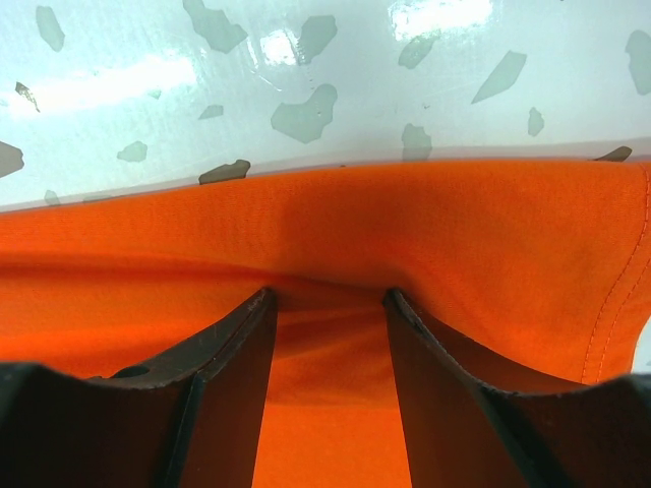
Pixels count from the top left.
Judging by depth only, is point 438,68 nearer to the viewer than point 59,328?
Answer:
yes
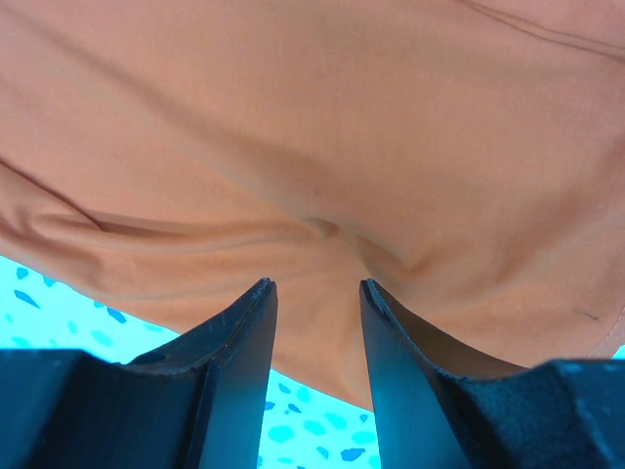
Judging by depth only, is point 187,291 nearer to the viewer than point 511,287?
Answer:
no
